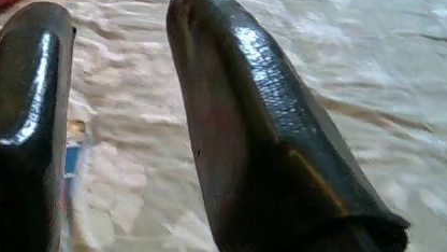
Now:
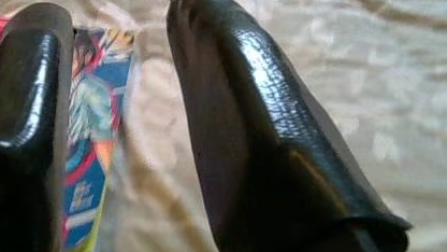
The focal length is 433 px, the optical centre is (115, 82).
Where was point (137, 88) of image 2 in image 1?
[85, 171]
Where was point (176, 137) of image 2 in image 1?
[117, 217]
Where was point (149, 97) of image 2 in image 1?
[96, 179]
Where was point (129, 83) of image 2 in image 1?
[78, 168]
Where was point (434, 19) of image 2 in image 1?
[353, 107]
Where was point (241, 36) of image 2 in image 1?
on the gripper
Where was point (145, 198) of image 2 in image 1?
out of view
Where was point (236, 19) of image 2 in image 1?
on the gripper
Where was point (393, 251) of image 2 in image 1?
on the gripper
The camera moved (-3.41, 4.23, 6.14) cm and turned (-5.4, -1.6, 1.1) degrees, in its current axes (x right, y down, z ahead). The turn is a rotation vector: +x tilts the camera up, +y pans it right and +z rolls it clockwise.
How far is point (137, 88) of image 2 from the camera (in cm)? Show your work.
Match in image 1: (85, 171)
Lens distortion: small
With the camera's turn undone = (85, 171) rotated by (5.4, 1.6, -1.1) degrees = (99, 129)
Parallax in y = 129 - 88 = 41 px
Pixels from centre = 129 - 82 = 47 px
Depth = (focal length * move down - pixels from centre * move ahead) / parallax = (433 * 4.23 - 47 * 6.14) / 41 = (1831.59 - 288.58) / 41 = 1543.01 / 41 = 37.6 cm
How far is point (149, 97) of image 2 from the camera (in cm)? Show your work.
Match in image 1: (96, 179)
Lens distortion: small
With the camera's turn undone = (96, 179) rotated by (5.4, 1.6, -1.1) degrees = (110, 137)
Parallax in y = 137 - 97 = 40 px
Pixels from centre = 137 - 82 = 55 px
Depth = (focal length * move down - pixels from centre * move ahead) / parallax = (433 * 4.23 - 55 * 6.14) / 40 = (1831.59 - 337.7) / 40 = 1493.89 / 40 = 37.3 cm
